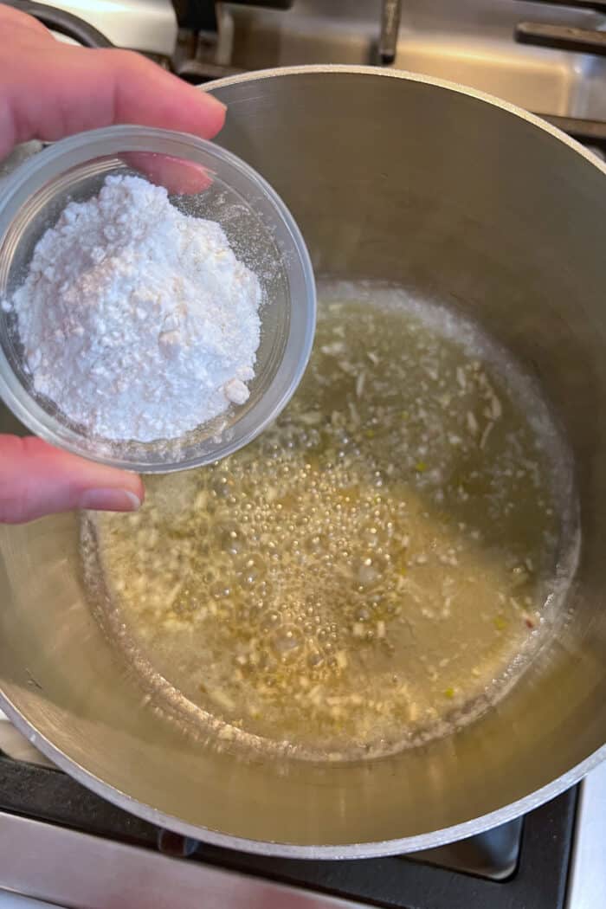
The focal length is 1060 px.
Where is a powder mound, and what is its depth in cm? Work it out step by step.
Location: (137, 316)
Endpoints: (85, 202), (190, 429)
Size in pixels = √((190 − 85)² + (429 − 202)²) = 250 px
Physical size ≈ 4.9 cm
Distance from the camera = focal length × physical size / size in pixels = 1060 × 4.9 / 250 = 20.8 cm
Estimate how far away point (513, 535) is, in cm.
27.8
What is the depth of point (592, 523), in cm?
27.2
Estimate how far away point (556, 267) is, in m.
0.261
